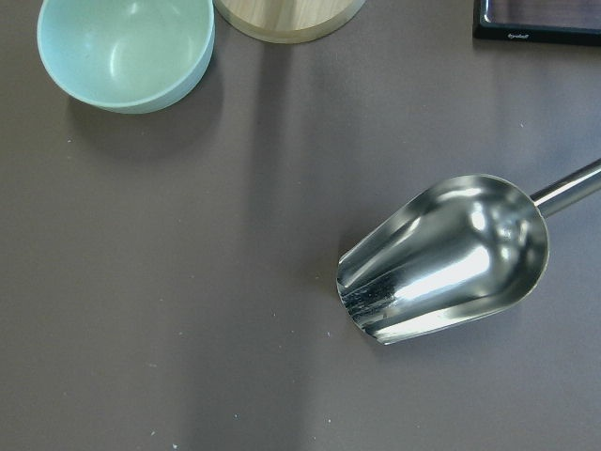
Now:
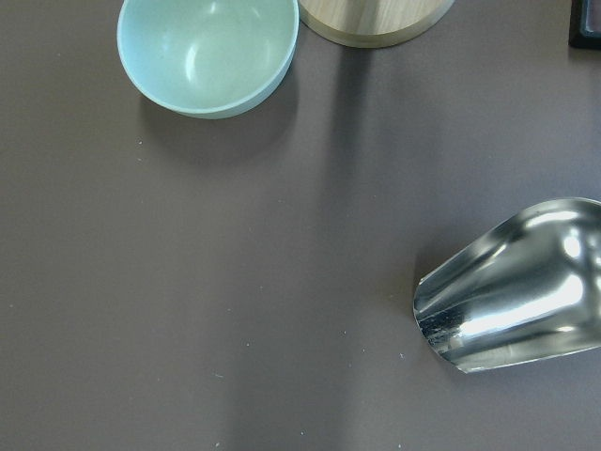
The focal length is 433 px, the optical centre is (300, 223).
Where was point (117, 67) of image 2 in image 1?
[43, 67]
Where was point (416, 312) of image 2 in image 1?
[341, 288]
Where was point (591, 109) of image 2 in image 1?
[494, 94]
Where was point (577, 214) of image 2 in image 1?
[481, 190]
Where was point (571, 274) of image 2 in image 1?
[478, 245]
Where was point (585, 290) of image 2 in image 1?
[491, 260]
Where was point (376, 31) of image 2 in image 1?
[294, 27]
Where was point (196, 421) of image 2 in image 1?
[132, 412]
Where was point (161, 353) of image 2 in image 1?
[95, 347]
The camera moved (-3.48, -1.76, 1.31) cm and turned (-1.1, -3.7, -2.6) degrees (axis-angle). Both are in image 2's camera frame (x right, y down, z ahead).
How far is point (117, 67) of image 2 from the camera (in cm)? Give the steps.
Same point in image 1: (43, 67)
Lens distortion: small
With the camera's turn undone = (43, 67) rotated by (1.1, 3.7, 2.6) degrees = (85, 53)
Parallax in x = 85 − 117 = -32 px
Pixels from centre = 85 − 300 = -215 px
Depth = (focal length × move right − pixels from centre × move ahead) / parallax = (433 × (-3.48) − (-215) × 1.31) / (-32) = (-1506.84 − (-281.65)) / (-32) = -1225.19 / (-32) = 38.3 cm
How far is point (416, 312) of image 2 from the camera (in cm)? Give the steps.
Same point in image 1: (341, 288)
Lens distortion: small
With the camera's turn undone = (341, 288) rotated by (1.1, 3.7, 2.6) degrees = (366, 282)
Parallax in x = 366 − 416 = -50 px
Pixels from centre = 366 − 300 = 66 px
Depth = (focal length × move right − pixels from centre × move ahead) / parallax = (433 × (-3.48) − 66 × 1.31) / (-50) = (-1506.84 − 86.46) / (-50) = -1593.3 / (-50) = 31.9 cm
